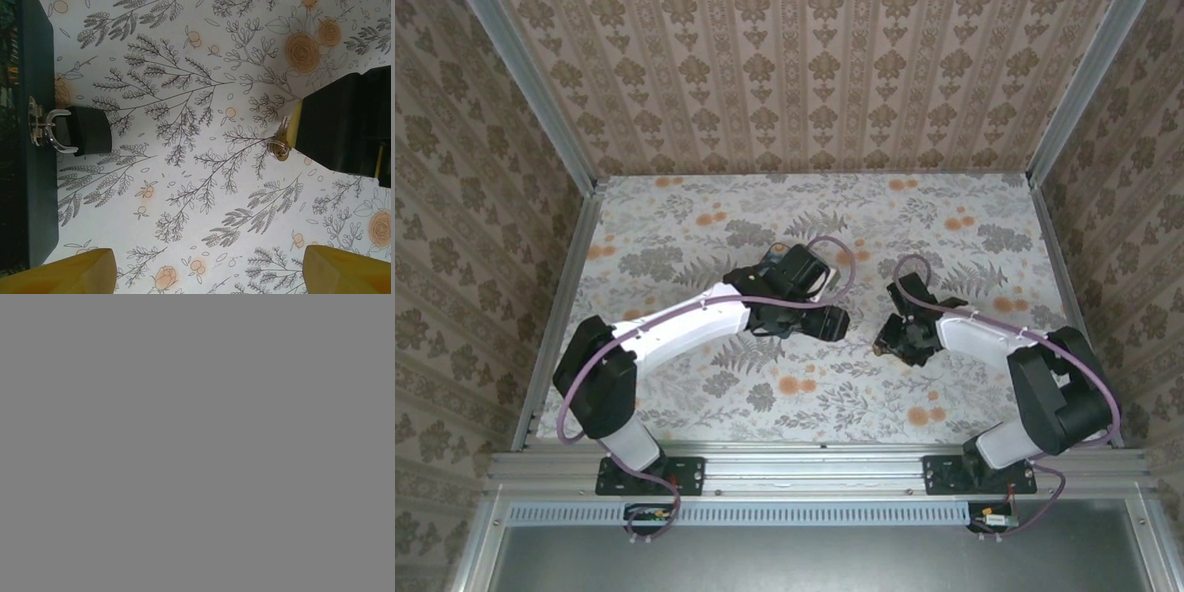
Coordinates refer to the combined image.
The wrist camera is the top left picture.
How do I get my jaws over to the dark blue box @ (37, 169)? Need all three directions. No need to be exact.

Shift 3 in to the left, 0 in up and 2 in forward.

Teleop check — nudging the hand 2 in forward, would it still be short of the table cover @ (202, 203)? True or false?

true

